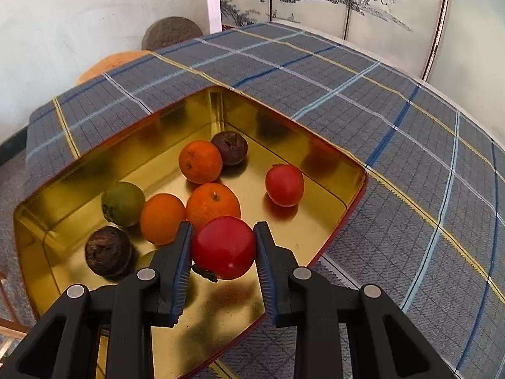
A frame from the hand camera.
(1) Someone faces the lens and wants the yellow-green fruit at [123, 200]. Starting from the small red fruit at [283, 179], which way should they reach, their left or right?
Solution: Right.
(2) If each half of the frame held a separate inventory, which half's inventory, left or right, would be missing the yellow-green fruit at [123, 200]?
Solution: Right.
